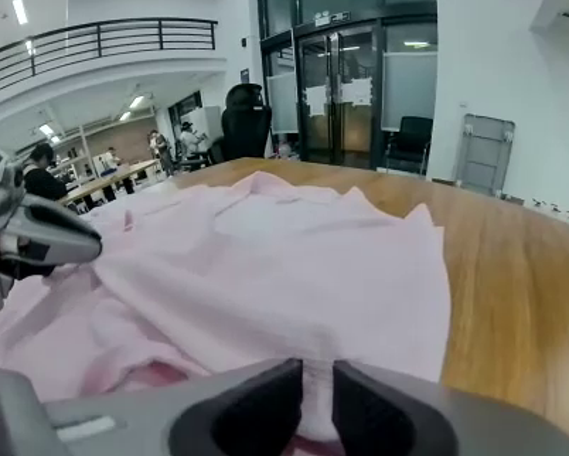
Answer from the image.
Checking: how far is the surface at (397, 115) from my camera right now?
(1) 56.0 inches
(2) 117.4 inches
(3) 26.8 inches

2

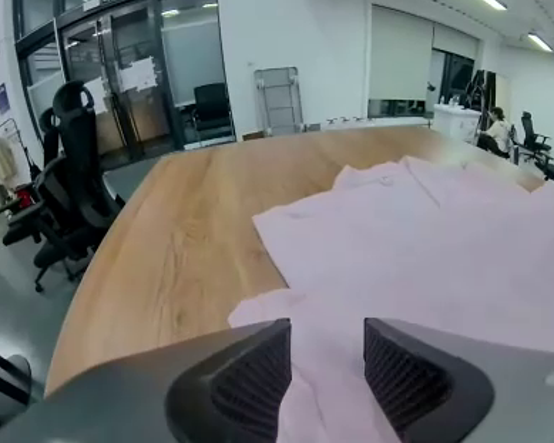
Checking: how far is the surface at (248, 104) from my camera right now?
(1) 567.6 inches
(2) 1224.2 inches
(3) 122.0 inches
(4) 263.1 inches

3

